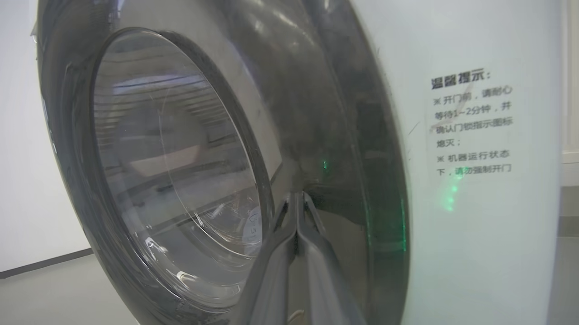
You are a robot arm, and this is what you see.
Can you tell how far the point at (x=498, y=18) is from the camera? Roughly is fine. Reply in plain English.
Looks like 6 cm.

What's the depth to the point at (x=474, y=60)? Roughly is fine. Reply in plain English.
Approximately 7 cm.

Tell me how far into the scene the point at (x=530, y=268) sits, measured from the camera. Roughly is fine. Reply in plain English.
Depth: 7 cm.

